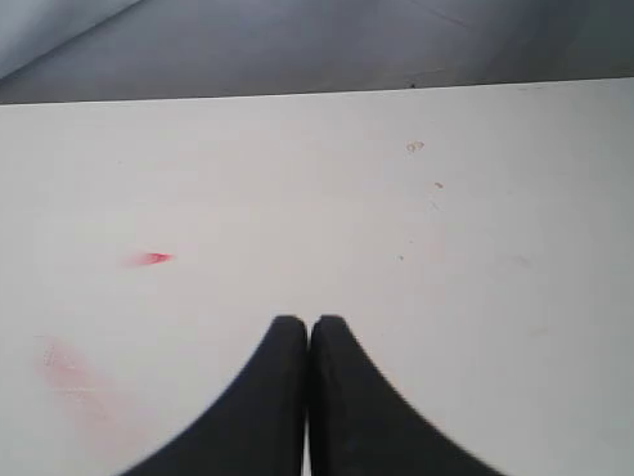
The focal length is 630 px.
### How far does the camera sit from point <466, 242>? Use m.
0.453m

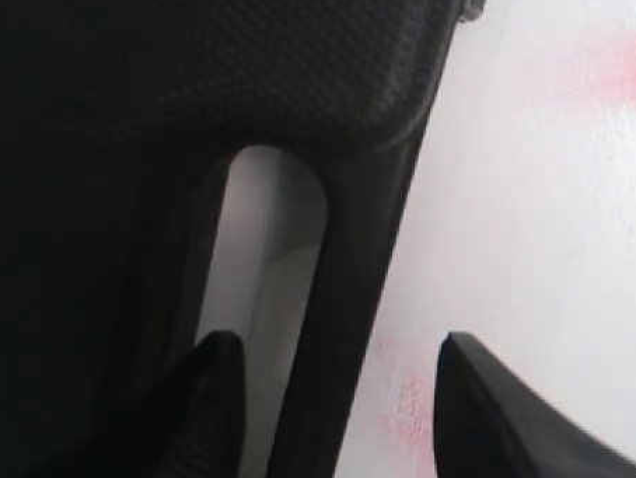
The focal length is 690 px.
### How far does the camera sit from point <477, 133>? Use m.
0.163m

